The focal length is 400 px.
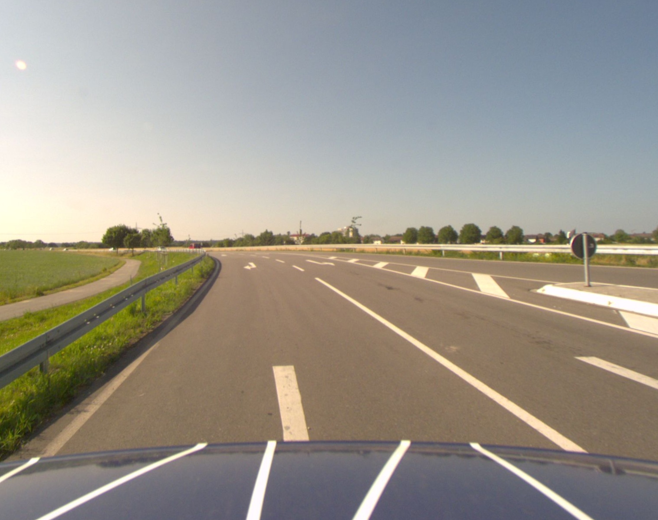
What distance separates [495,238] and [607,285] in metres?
33.5

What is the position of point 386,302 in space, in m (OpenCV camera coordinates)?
(1.28, 1.01, 9.94)

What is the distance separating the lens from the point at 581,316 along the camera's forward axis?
27.0 ft

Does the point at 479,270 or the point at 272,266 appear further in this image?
the point at 272,266

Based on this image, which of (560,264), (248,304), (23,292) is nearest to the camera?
(248,304)

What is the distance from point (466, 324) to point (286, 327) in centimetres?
322

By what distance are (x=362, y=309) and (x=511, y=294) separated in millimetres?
4295

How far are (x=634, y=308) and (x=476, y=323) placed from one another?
3045 millimetres

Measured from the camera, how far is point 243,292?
39.0 feet

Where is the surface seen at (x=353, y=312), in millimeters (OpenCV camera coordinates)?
(437, 1113, 8717)

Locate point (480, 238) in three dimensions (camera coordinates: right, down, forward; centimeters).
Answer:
(1564, -246, 4493)

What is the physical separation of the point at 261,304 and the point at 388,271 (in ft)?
26.8

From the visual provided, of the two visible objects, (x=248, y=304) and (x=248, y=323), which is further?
(x=248, y=304)

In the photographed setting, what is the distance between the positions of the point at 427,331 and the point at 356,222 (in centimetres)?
4011

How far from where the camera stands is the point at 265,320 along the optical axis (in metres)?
7.97

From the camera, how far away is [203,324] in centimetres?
765

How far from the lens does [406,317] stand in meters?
8.12

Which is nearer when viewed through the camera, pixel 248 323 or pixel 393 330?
pixel 393 330

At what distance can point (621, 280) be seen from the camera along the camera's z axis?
13.0 metres

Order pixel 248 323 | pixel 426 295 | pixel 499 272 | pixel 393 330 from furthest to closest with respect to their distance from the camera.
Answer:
1. pixel 499 272
2. pixel 426 295
3. pixel 248 323
4. pixel 393 330

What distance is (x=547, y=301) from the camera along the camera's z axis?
977 cm

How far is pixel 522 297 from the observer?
1045 cm

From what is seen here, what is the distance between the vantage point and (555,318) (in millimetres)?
8087
